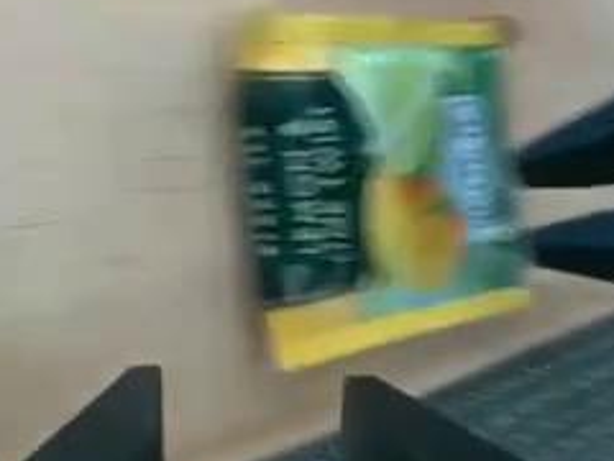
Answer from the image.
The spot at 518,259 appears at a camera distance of 19.9 centimeters.
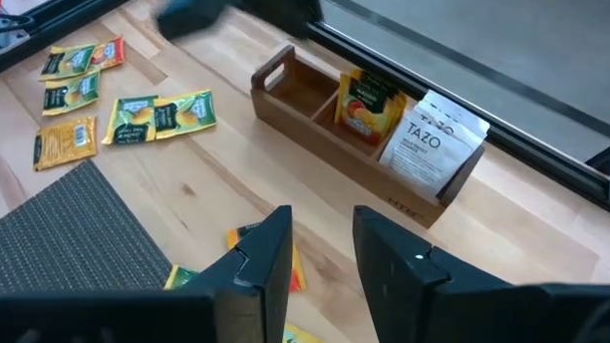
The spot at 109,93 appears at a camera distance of 43.6 centimeters.
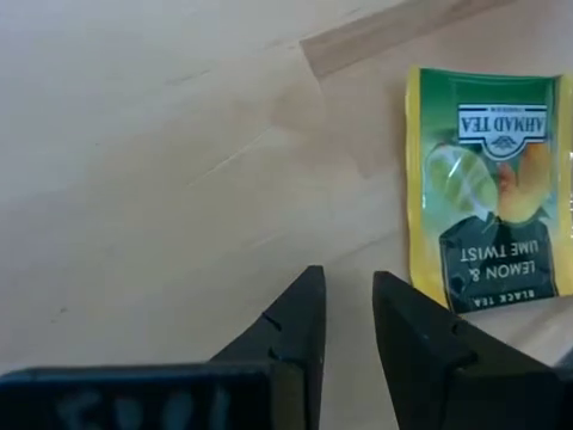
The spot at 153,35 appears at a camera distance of 10.0 centimeters.
